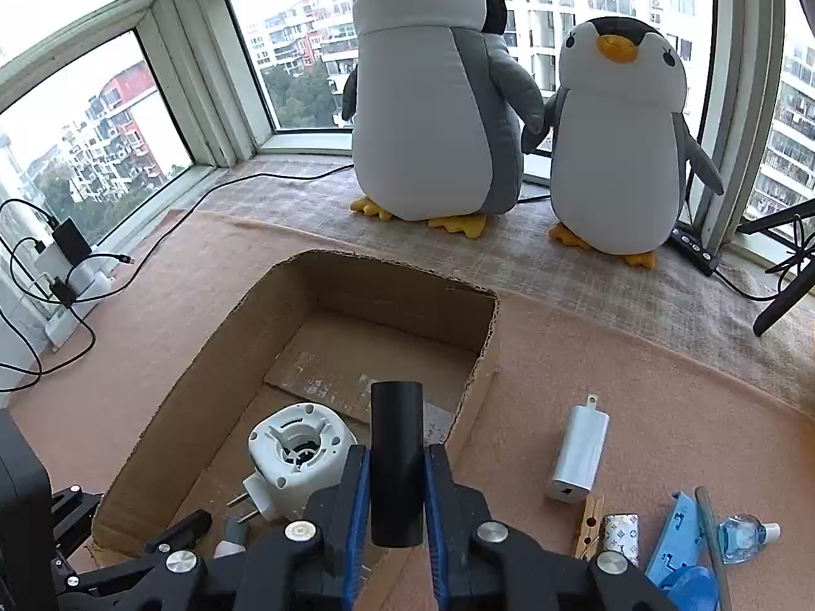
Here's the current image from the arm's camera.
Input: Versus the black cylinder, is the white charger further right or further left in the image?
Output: right
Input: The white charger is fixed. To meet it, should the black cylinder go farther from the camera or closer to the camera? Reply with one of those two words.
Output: farther
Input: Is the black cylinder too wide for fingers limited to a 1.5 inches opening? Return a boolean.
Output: false
